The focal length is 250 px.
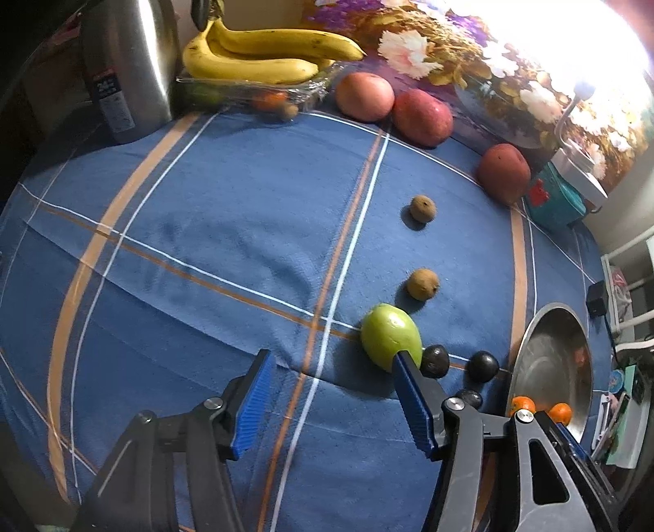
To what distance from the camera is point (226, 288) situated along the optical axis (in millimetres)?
174

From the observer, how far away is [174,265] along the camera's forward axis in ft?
0.56

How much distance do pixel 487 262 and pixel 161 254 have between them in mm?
311

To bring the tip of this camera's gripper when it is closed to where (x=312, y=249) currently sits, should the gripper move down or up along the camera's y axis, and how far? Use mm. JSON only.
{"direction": "up", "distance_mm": 65}

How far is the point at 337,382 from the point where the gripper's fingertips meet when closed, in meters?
0.05

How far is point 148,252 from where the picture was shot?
167mm

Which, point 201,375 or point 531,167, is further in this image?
point 531,167

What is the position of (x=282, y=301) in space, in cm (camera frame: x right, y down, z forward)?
(-3.5, 1.0, 17.9)

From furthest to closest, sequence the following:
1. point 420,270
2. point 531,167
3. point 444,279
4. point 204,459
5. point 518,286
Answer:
point 531,167, point 518,286, point 444,279, point 420,270, point 204,459

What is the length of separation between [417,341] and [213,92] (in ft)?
1.07

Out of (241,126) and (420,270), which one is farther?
(241,126)

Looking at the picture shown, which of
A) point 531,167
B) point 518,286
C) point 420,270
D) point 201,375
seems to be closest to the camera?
point 201,375

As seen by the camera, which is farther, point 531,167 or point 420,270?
point 531,167

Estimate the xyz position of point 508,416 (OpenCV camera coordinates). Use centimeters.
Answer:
(15.0, 10.8, 15.1)

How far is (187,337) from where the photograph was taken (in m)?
0.16

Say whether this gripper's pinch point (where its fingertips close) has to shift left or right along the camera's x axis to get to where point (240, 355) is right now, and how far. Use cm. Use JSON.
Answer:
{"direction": "left", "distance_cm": 6.2}

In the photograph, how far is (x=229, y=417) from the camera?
69mm

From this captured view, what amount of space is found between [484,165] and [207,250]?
32.9 centimetres

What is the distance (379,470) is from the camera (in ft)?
0.50

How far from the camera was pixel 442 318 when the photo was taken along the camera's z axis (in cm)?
20.0

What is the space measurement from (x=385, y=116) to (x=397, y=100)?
3.5 cm

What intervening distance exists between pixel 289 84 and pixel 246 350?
25.9cm

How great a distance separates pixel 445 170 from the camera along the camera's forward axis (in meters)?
0.26

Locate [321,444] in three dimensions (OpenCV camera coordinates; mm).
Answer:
(-7, 110, 153)

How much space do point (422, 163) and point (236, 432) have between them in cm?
30.0

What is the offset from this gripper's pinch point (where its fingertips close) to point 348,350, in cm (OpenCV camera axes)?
(1.3, 1.0, 4.7)

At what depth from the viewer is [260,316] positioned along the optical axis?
173 millimetres
